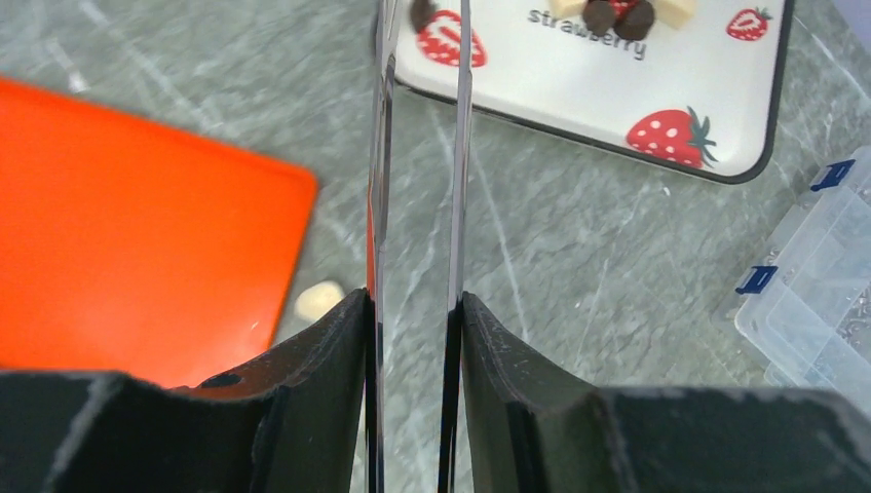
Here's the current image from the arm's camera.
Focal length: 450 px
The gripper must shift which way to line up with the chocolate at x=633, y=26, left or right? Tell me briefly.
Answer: Right, I think.
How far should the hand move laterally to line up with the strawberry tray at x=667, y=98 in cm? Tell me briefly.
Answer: 20.9 centimetres to the right, more or less.
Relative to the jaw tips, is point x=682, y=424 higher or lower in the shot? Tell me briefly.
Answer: In the shot, point x=682, y=424 appears lower than the jaw tips.
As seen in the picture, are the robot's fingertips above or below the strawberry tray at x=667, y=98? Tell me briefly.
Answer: The robot's fingertips appear below the strawberry tray at x=667, y=98 in the picture.
